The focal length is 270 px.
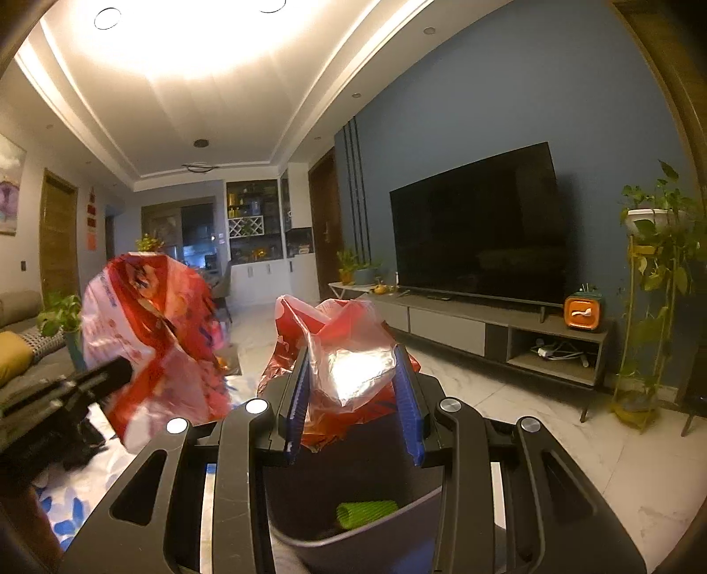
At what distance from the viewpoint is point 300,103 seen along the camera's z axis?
259.4 cm

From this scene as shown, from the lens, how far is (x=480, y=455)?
0.055 metres

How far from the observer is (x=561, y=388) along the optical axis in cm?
102.4

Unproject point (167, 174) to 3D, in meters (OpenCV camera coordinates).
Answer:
(-3.231, -1.995, 3.624)

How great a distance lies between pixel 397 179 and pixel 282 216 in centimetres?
293.6

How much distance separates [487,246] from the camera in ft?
4.659

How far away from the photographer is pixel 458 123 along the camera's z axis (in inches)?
60.66

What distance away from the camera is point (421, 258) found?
1954 millimetres

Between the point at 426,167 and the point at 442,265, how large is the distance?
80.7cm

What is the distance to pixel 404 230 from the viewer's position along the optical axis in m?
2.070

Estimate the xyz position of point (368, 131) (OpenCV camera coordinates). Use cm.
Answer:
(15.2, -167.2, 255.4)

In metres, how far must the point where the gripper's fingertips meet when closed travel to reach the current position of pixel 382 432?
0.299

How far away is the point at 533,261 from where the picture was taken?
1.154 m

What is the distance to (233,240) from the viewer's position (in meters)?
4.490

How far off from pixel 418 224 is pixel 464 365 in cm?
103.4

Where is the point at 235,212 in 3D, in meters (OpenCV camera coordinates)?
(-2.122, -1.391, 4.453)

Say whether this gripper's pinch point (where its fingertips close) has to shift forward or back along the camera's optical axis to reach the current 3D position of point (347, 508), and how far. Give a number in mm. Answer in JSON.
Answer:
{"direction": "forward", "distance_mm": 190}

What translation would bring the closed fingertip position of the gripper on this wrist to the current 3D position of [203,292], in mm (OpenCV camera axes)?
(-111, -34, 49)

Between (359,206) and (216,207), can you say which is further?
(216,207)

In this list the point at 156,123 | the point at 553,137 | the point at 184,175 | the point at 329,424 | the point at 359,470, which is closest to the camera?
the point at 329,424

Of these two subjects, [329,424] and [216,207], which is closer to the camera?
[329,424]

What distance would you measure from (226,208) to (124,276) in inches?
194.90

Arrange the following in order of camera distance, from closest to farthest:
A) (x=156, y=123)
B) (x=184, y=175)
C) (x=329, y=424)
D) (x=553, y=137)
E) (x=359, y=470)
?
1. (x=329, y=424)
2. (x=359, y=470)
3. (x=553, y=137)
4. (x=156, y=123)
5. (x=184, y=175)

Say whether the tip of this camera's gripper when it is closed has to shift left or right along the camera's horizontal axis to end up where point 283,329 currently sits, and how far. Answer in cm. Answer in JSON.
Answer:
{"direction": "left", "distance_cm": 3.9}

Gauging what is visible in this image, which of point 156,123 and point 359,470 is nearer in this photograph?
point 359,470

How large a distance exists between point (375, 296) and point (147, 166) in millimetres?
4077

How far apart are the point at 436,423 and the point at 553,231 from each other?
1.352 metres
